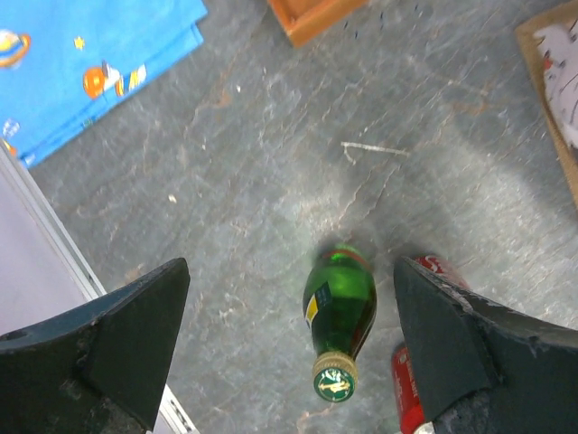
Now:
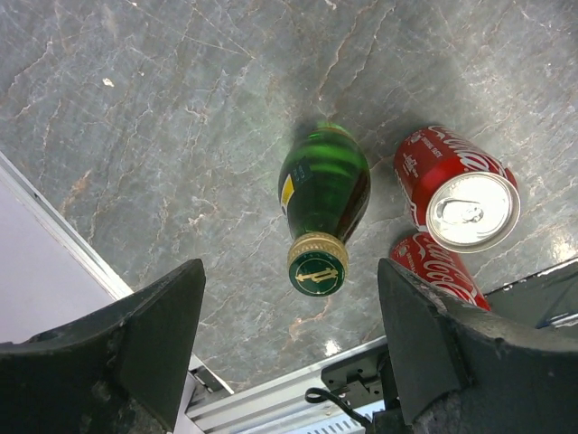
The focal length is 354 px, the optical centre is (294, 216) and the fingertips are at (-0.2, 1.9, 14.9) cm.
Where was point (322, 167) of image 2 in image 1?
[340, 293]
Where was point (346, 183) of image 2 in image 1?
[357, 307]
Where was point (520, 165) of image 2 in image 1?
[503, 292]
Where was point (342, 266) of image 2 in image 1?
[353, 380]
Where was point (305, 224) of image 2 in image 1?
[326, 342]
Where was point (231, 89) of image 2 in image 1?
[269, 212]
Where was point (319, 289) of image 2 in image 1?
[334, 396]
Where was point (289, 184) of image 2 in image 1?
[313, 304]
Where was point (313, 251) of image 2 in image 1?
[333, 368]
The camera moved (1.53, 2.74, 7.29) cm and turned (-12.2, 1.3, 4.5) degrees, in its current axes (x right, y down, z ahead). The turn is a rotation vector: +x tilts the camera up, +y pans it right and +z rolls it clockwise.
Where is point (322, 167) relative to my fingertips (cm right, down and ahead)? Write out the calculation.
Match in image 1: (340, 293)
Lens distortion: small
Without the rotation = (340, 293) rotated by (12.2, -1.3, -4.5) degrees = (334, 213)
Shift in y = 213 − 167 = 46 px
Pixels from centre = 213 − 216 = -3 px
Depth = (focal length × move down − pixels from centre × move ahead) / shift = (354 × 2.74 − (-3) × 7.29) / 46 = (969.96 − (-21.87)) / 46 = 991.83 / 46 = 21.6 cm
Right of the camera = (x − centre x) × depth / focal length = (322 − 294) × 21.6 / 354 = 1.7 cm
Down from the camera = (y − centre y) × depth / focal length = (167 − 216) × 21.6 / 354 = -3.0 cm
Offset = (right, down, depth) − fingertips = (1.7, -3.0, 21.6) − (-0.2, 1.9, 14.9) = (1.9, -4.9, 6.7) cm
Is that point where the fingertips would close? no
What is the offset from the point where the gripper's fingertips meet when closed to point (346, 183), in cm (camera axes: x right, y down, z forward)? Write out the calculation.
Match in image 1: (357, 307)
Lens distortion: small
Without the rotation = (357, 307) rotated by (12.2, -1.3, -4.5) degrees = (351, 225)
Shift in y = 225 − 183 = 42 px
Pixels from centre = 225 − 216 = 9 px
Depth = (focal length × move down − pixels from centre × move ahead) / shift = (354 × 2.74 − 9 × 7.29) / 42 = (969.96 − 65.61) / 42 = 904.35 / 42 = 21.5 cm
Right of the camera = (x − centre x) × depth / focal length = (346 − 294) × 21.5 / 354 = 3.2 cm
Down from the camera = (y − centre y) × depth / focal length = (183 − 216) × 21.5 / 354 = -2.0 cm
Offset = (right, down, depth) − fingertips = (3.2, -2.0, 21.5) − (-0.2, 1.9, 14.9) = (3.4, -3.9, 6.6) cm
Is that point where the fingertips would close? no
